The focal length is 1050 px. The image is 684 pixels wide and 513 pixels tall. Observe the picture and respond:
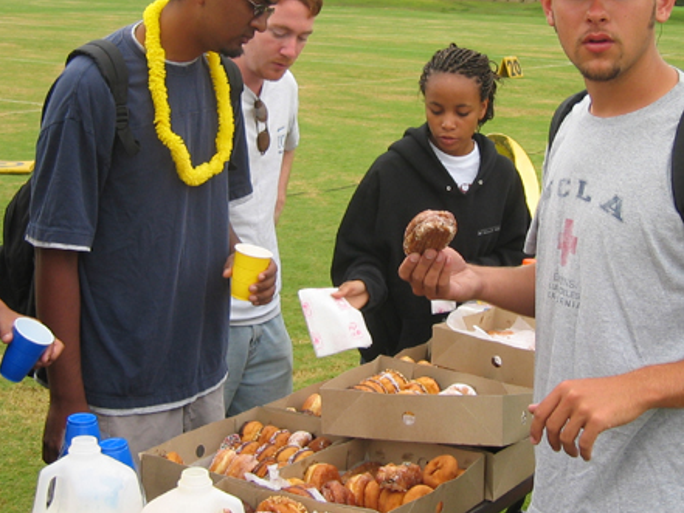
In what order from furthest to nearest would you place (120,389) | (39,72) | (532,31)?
(532,31) → (39,72) → (120,389)

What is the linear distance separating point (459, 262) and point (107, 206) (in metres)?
1.10

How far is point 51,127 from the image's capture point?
121 inches

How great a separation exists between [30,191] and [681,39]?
1310 inches

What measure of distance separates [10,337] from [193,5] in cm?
115

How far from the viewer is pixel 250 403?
14.6ft

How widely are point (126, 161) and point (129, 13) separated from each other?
126 feet

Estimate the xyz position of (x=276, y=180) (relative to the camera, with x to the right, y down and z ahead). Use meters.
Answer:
(-0.28, -0.33, 4.54)

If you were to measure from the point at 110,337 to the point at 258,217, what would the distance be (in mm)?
1150

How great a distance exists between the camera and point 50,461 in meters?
3.34

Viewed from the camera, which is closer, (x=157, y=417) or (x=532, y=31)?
(x=157, y=417)

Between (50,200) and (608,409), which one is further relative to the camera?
(50,200)

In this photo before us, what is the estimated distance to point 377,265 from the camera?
421cm

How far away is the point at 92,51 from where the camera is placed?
3168 millimetres

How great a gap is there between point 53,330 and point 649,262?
1812 millimetres

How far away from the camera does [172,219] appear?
332cm

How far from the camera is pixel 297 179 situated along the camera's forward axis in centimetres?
1229

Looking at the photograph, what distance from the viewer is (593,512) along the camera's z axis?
2.40m

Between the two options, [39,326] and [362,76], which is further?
[362,76]

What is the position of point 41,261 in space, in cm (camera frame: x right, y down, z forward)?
(-89, 1, 314)

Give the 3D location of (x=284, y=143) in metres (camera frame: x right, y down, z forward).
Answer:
(-0.27, -0.53, 4.90)

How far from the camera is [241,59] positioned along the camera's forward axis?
4360 mm

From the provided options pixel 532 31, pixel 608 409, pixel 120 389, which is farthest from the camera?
pixel 532 31
